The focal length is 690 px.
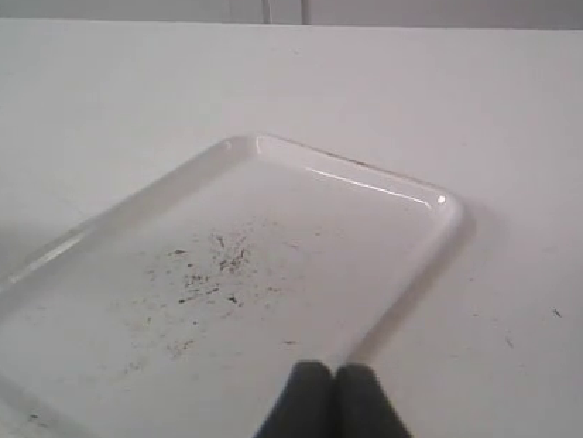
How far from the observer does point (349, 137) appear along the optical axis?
52.6 centimetres

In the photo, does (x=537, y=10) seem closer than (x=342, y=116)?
No

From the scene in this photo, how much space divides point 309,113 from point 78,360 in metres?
0.288

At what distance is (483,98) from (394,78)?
0.277 ft

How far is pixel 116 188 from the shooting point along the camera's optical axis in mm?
488

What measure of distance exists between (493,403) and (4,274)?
274 mm

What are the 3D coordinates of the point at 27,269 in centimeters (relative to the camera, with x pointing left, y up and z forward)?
(15.0, -2.9, 40.9)

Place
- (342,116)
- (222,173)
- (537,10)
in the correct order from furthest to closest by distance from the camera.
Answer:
1. (537,10)
2. (342,116)
3. (222,173)

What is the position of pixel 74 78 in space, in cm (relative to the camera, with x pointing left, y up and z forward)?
(19.7, 12.8, 65.3)

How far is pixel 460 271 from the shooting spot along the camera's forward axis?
38.7cm

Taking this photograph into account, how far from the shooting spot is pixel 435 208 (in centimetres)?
43.4

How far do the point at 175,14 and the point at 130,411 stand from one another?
1.000 m

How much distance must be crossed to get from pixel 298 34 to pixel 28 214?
13.98 inches

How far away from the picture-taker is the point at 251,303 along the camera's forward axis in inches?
14.86

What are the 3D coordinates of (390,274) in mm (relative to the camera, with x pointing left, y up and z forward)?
(-56, -31, 388)

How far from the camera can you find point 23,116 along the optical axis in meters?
0.594

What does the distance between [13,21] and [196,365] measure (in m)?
0.596

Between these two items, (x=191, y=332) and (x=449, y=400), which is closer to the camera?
(x=449, y=400)

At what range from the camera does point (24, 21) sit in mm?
794

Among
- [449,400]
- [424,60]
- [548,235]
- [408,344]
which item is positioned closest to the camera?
[449,400]

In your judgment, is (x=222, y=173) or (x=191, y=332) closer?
(x=191, y=332)

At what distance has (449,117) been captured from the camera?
54.1cm

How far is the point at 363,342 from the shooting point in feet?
1.132
